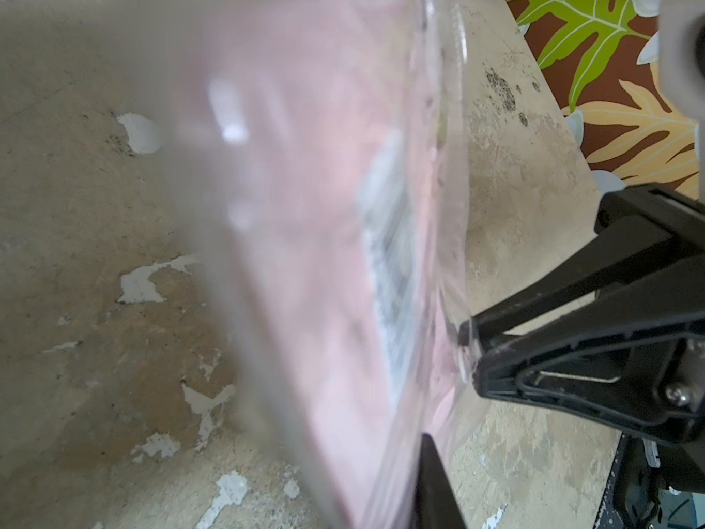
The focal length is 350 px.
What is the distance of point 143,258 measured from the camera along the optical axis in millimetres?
171

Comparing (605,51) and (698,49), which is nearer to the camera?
(698,49)

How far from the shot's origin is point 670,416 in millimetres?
105

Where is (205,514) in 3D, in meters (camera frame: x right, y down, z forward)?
(-0.059, 0.097, 0.155)

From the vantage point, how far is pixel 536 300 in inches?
4.50

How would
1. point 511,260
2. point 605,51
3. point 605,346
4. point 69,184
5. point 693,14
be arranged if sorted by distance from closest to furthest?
point 693,14
point 605,346
point 69,184
point 511,260
point 605,51

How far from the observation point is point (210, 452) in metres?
0.162

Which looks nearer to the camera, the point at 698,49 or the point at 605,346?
the point at 698,49

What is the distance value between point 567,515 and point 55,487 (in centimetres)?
32.2

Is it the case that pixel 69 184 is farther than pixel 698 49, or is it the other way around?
pixel 69 184

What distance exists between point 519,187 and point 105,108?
1.147 ft

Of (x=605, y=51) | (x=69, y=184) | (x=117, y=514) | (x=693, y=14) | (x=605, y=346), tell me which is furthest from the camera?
(x=605, y=51)

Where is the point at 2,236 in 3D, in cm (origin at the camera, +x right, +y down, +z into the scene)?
(-13.1, -1.0, 15.2)

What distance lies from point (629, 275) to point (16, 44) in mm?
268

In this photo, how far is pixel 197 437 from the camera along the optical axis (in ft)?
0.531

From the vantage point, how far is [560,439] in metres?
0.281

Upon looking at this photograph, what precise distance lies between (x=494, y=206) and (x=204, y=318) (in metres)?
0.270

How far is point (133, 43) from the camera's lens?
194mm

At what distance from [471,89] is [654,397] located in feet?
1.130

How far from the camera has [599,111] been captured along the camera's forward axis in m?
0.516

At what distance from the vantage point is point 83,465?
14.4cm

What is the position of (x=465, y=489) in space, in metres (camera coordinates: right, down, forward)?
(0.074, 0.136, 0.220)

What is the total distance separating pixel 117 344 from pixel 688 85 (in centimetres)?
21.4
